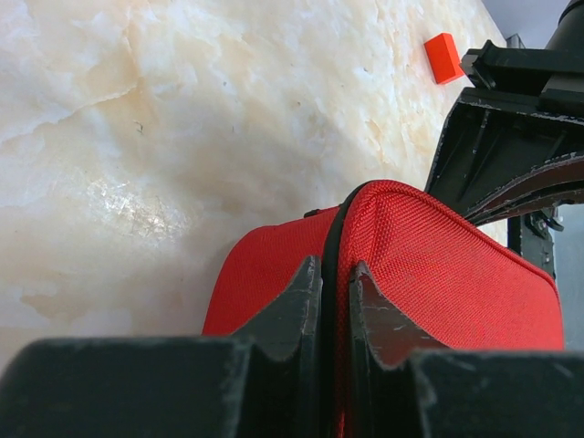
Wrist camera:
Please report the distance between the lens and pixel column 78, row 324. Somewhere near 17.5 cm.
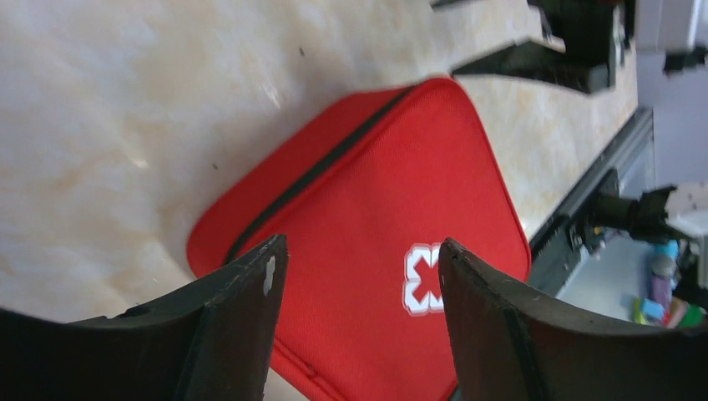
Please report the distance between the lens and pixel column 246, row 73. Somewhere near 27.1 cm.
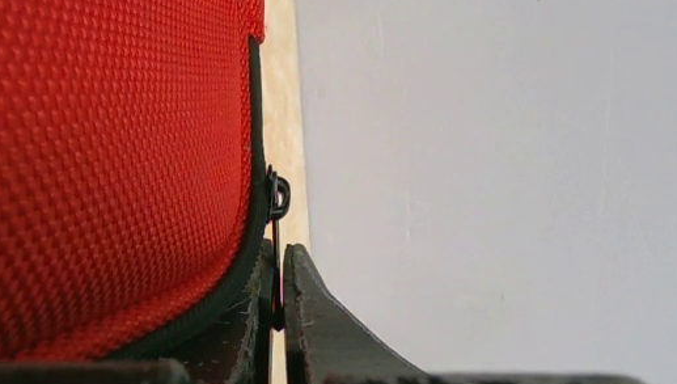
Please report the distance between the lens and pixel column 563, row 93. Somewhere near 42.6 cm.
